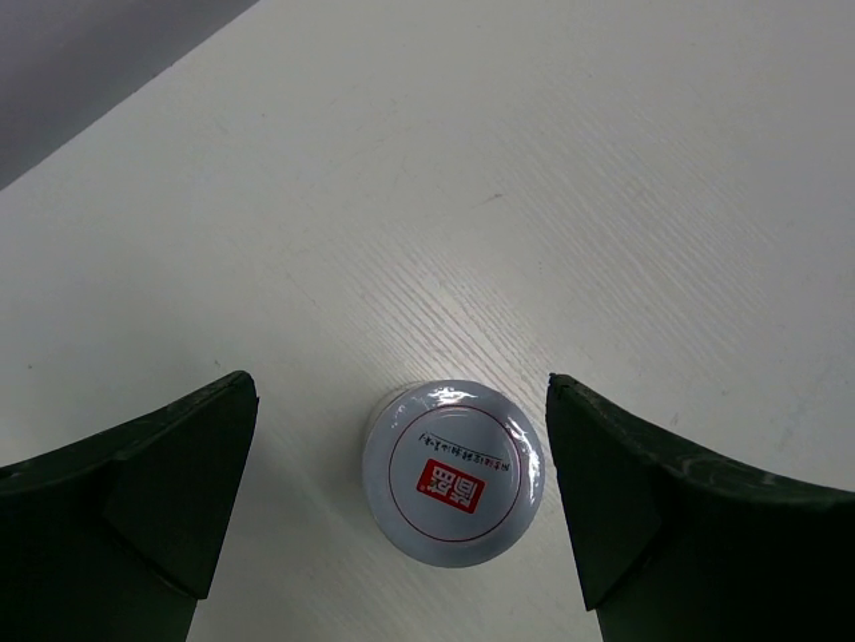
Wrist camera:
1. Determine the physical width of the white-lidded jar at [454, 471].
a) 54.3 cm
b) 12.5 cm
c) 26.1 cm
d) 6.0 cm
d)
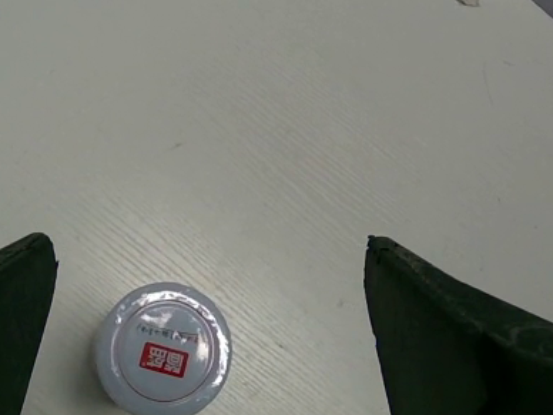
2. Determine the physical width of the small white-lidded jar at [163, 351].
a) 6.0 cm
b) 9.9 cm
a)
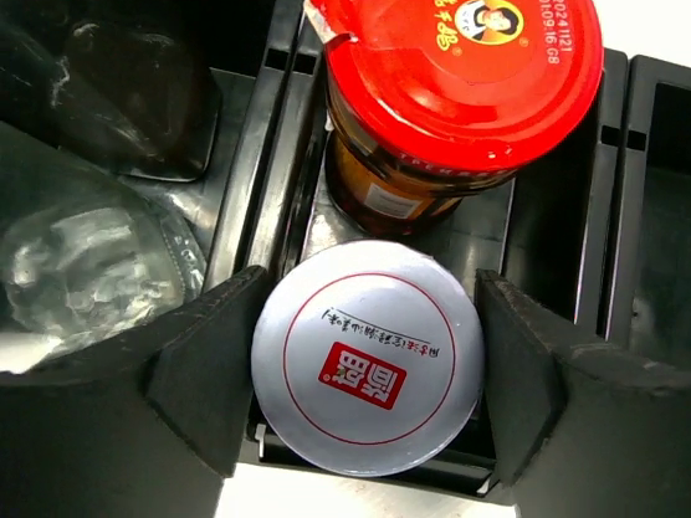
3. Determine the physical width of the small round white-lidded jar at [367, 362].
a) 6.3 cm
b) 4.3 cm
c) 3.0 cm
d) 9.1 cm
a)
